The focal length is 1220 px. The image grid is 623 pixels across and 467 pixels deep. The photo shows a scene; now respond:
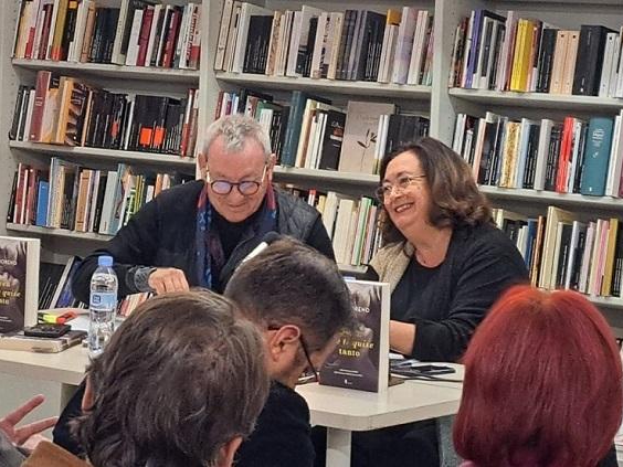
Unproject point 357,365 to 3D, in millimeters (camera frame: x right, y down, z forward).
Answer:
(104, 300, 2751)

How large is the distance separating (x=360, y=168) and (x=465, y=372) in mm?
2989

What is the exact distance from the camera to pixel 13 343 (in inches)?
119

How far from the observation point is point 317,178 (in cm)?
484

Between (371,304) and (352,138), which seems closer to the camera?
(371,304)

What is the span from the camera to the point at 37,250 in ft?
10.3

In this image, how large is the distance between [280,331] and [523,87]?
2346 millimetres

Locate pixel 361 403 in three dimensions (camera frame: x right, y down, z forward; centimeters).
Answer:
(11, 37, 261)

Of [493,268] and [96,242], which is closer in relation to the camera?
[493,268]

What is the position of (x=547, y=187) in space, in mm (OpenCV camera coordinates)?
(820, -161, 4228)

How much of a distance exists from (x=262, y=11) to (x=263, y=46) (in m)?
0.23

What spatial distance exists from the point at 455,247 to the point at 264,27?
1.74 m

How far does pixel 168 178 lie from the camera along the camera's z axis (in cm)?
502

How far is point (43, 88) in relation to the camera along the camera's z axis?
526 centimetres

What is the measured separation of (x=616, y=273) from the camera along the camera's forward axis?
4.12 metres

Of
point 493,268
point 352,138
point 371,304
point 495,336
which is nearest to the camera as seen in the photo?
point 495,336

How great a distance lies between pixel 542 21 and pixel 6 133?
7.86 feet

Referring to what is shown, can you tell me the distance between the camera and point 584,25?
4.17 meters

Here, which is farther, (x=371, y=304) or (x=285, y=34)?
(x=285, y=34)

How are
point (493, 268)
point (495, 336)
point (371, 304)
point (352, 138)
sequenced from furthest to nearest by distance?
point (352, 138)
point (493, 268)
point (371, 304)
point (495, 336)

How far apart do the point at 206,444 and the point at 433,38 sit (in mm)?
3211

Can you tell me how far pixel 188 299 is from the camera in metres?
1.48

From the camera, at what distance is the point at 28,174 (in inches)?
211
